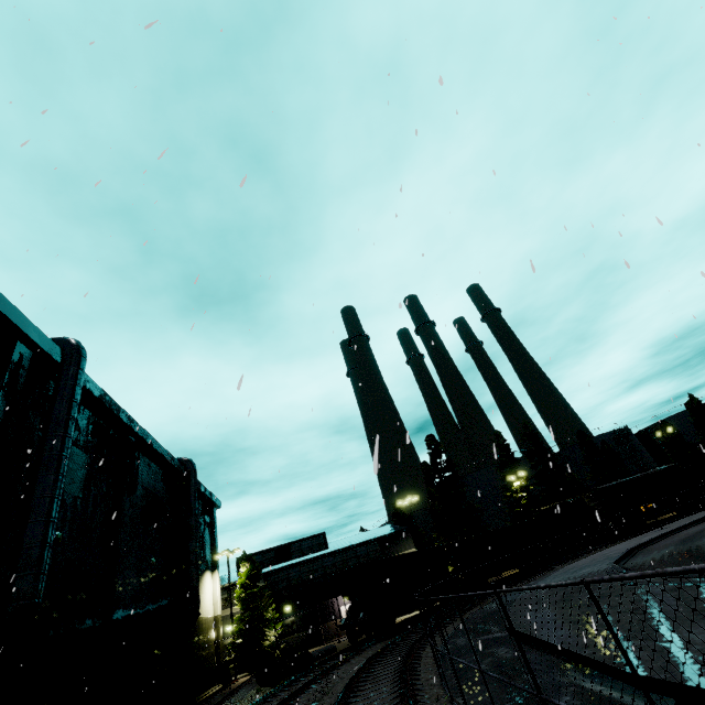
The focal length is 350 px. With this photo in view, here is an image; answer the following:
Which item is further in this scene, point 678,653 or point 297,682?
point 297,682

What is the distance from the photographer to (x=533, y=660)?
9.49m

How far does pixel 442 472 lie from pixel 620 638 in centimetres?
4444

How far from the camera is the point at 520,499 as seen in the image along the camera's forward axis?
4581 cm

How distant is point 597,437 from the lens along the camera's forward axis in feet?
196

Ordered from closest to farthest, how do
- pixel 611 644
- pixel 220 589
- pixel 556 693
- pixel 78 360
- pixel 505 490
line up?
pixel 556 693, pixel 611 644, pixel 78 360, pixel 220 589, pixel 505 490

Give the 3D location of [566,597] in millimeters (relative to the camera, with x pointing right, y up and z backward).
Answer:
(9416, -10772, -15492)

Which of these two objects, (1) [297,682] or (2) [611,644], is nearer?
(2) [611,644]

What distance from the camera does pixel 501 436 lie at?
163 ft

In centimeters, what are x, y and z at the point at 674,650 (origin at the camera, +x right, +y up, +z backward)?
(613, -567, -671)

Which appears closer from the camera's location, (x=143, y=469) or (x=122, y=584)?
(x=122, y=584)

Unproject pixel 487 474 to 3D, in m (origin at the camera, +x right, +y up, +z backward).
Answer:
(20.56, -18.55, -53.72)

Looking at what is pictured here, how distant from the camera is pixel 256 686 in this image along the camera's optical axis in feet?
73.0

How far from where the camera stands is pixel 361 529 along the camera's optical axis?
65.1 m

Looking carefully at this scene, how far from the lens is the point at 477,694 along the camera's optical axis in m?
8.41

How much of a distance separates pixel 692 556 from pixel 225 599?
39.5 m

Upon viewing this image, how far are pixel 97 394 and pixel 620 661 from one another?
2315 cm

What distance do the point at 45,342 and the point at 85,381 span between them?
317 cm

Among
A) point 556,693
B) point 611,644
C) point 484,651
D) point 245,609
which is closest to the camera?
point 556,693

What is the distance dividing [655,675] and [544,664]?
3986 millimetres

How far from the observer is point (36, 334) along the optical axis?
15414 millimetres

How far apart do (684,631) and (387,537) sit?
1471 inches

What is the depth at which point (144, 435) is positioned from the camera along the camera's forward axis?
79.2 feet
